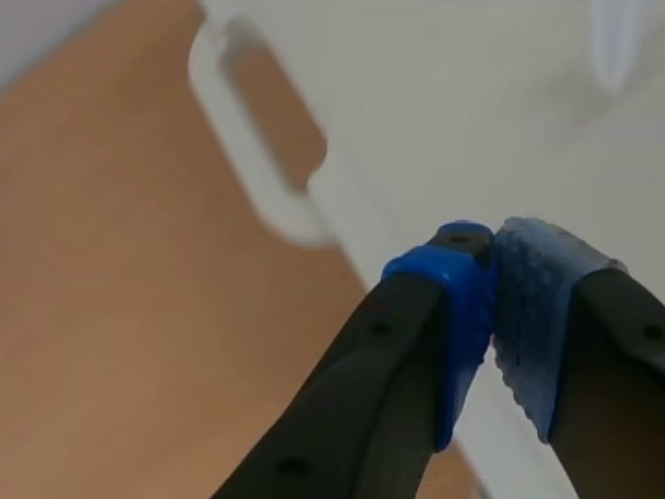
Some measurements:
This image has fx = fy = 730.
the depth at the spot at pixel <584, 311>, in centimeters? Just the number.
9.3
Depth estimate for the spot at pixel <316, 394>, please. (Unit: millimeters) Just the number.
79
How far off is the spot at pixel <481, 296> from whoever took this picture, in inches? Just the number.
4.5
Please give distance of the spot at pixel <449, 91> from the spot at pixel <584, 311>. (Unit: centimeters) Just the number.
22.1
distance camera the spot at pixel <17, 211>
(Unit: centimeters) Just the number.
70.6
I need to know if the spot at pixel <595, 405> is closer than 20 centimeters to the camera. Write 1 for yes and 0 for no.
1
